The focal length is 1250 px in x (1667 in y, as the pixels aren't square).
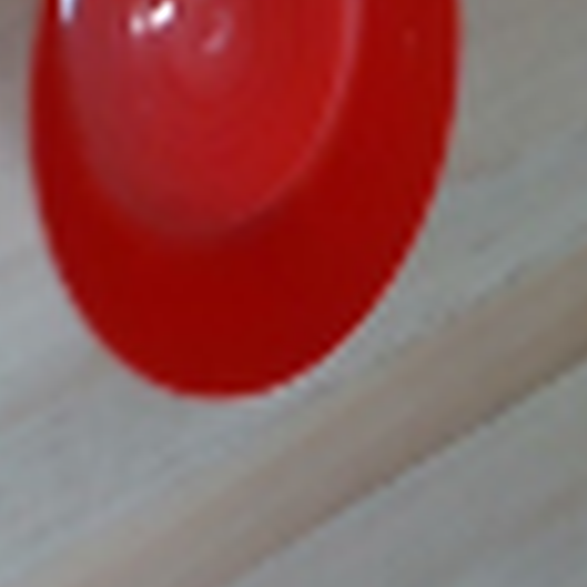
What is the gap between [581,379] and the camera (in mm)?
444

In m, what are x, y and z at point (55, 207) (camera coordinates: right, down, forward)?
(-0.063, -0.017, 0.332)

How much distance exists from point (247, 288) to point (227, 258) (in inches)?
0.42

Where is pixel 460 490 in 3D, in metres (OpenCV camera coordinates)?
(0.059, 0.052, 0.440)

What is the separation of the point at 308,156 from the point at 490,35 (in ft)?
0.220

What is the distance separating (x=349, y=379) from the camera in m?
0.409

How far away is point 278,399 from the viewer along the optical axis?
0.402 m

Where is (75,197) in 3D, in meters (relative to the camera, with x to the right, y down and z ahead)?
(-0.059, -0.020, 0.343)

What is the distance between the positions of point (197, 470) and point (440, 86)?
0.122 m

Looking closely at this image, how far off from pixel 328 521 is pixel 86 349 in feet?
0.329

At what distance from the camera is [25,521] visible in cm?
38.2

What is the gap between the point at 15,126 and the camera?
0.344 meters

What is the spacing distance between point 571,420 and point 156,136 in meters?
0.180

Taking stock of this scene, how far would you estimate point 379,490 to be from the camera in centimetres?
42.8

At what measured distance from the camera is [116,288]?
34.2cm

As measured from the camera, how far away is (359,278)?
0.353 m

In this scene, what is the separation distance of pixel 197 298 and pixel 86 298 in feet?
0.119

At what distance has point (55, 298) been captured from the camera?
0.363 metres
